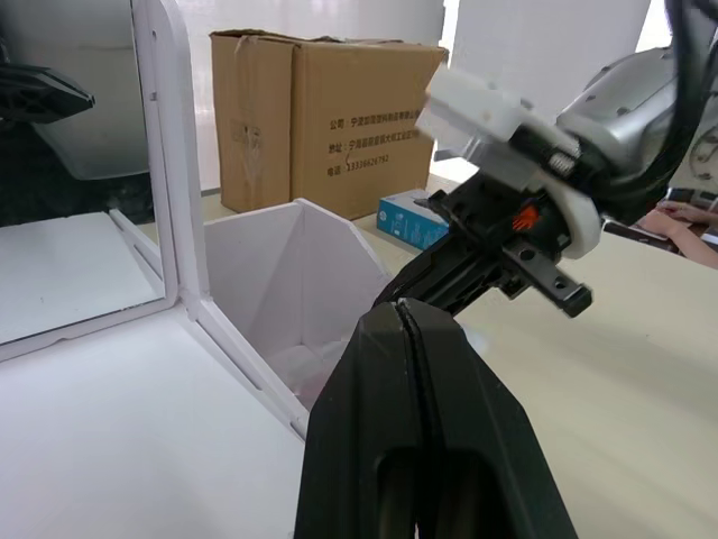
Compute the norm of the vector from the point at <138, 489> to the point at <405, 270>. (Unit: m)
Around 0.153 meters.
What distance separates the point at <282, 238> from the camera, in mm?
Around 312 millimeters.
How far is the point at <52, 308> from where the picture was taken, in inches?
Around 7.1 inches.
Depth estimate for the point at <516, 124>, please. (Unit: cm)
Around 15.8 centimeters.
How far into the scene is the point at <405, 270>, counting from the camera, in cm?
Around 23.5 centimeters.
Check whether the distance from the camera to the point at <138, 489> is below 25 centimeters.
Yep.
